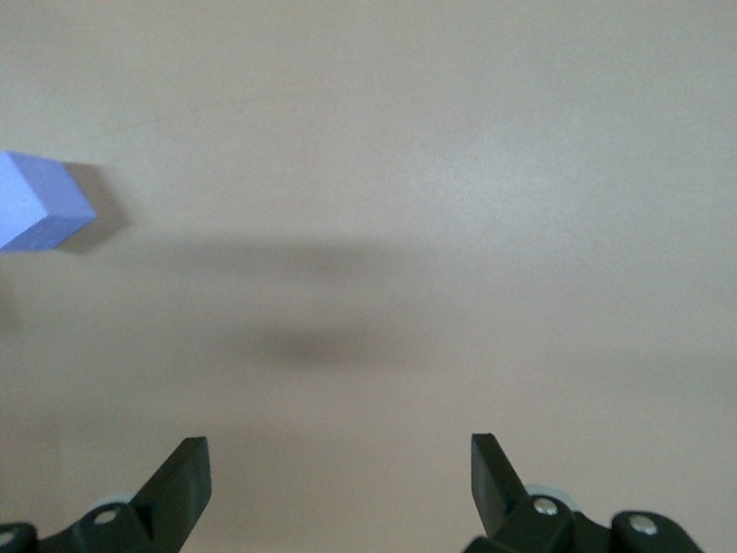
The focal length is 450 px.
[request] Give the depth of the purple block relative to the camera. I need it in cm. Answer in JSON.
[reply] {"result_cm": 36.4}
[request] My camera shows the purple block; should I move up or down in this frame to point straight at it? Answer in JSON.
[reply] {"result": "up"}
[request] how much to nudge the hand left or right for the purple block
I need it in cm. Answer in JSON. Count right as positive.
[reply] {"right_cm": -25.7}
